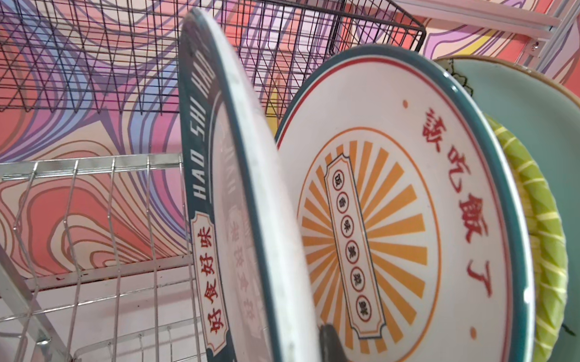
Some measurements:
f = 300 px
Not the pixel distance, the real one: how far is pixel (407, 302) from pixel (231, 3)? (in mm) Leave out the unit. 362
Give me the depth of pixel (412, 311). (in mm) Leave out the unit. 135
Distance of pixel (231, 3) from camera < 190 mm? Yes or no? No
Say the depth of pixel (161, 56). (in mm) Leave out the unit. 381
